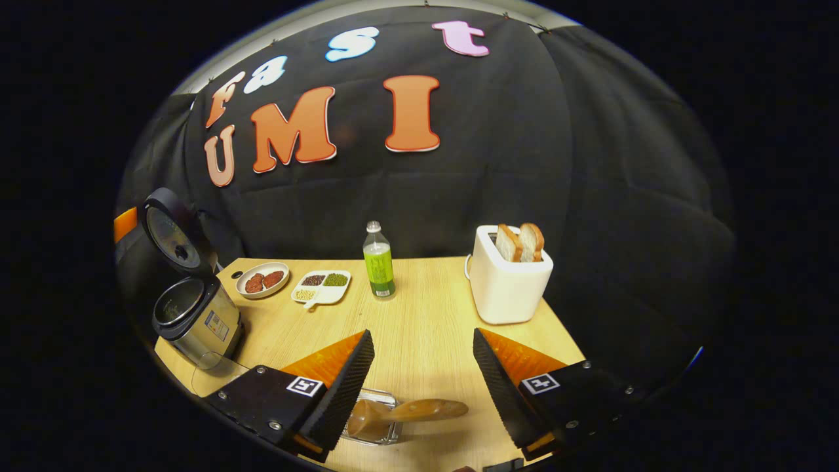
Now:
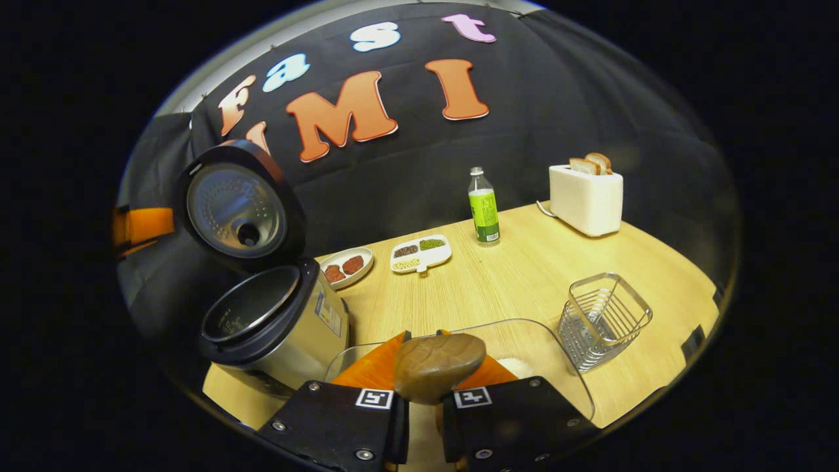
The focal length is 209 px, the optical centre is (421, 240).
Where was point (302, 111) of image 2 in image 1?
[261, 122]
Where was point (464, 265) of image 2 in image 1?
[346, 312]
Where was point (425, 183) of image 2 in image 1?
[353, 214]
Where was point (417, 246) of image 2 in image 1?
[324, 279]
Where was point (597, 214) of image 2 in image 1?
[497, 303]
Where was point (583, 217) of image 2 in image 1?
[483, 302]
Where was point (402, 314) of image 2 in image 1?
[278, 338]
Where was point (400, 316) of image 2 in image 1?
[275, 339]
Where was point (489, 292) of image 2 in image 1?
hidden
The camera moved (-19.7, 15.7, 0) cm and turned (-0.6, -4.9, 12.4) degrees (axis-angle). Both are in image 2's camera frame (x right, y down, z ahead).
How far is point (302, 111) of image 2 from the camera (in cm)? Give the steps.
Match in image 1: (261, 122)
Lens distortion: too large to triangulate
Depth ~ 51.0 cm
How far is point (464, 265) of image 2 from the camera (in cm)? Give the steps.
Match in image 1: (346, 312)
Lens distortion: too large to triangulate
Depth ~ 46.0 cm
